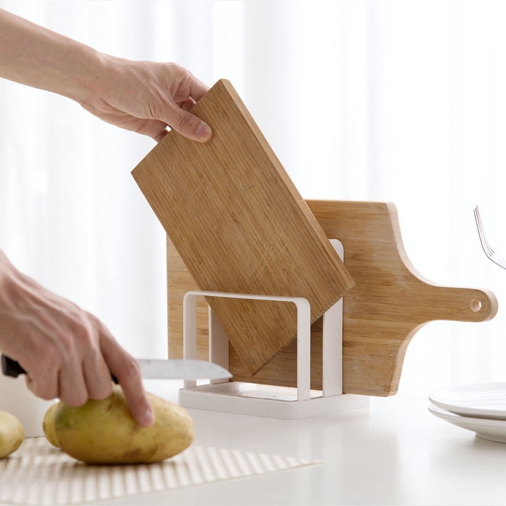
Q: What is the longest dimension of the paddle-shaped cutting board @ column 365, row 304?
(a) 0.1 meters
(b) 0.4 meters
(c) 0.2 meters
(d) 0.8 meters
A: (b) 0.4 meters
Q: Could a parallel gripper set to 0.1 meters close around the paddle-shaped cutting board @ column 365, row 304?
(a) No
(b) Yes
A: (a) No
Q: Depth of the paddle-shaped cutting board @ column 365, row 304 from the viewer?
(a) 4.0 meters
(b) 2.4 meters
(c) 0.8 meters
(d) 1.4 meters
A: (d) 1.4 meters
